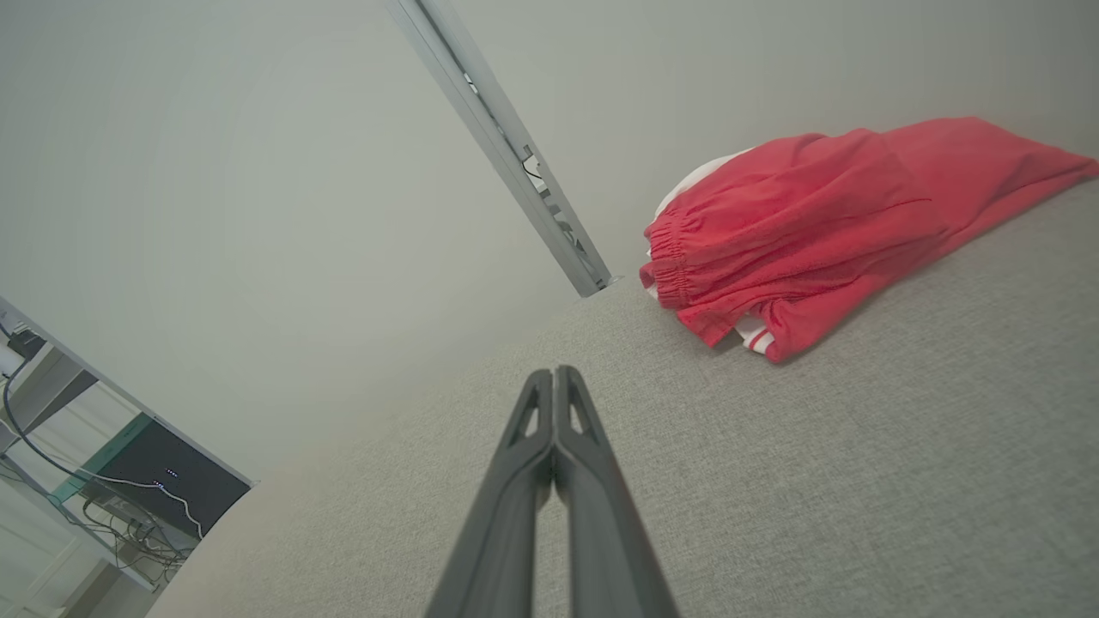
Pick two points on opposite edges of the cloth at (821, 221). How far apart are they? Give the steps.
True size ≈ 22.3 cm
Opposite edges: (674, 309), (988, 123)
Apparent size = √((988 - 674)² + (309 - 123)²) = 365 px
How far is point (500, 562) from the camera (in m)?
0.06
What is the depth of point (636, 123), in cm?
61.3
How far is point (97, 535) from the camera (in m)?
1.27
